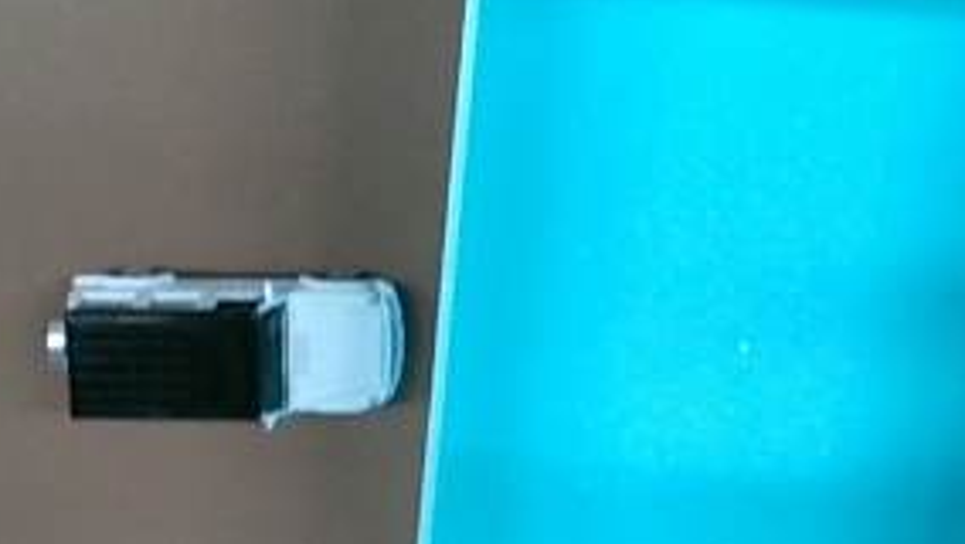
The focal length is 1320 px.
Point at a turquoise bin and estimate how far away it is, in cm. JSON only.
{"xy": [786, 314], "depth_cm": 47.9}
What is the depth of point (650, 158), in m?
0.462
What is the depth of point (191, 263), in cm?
45.9
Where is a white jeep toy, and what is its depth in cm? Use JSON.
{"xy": [229, 355], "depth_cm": 44.0}
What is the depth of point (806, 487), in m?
0.497
